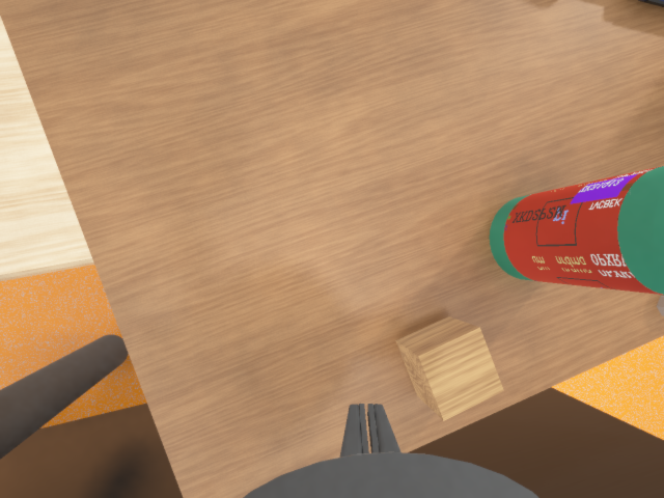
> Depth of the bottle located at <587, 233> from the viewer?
16.9 cm
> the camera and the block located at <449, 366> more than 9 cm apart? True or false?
true
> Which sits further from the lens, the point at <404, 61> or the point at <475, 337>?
the point at <404, 61>
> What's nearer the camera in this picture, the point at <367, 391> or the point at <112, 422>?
the point at <367, 391>
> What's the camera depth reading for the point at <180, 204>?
21.5 cm
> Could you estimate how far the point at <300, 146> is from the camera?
22.5 cm
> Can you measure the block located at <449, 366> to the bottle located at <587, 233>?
8.7 cm
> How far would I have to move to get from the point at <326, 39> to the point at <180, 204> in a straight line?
12.2 cm
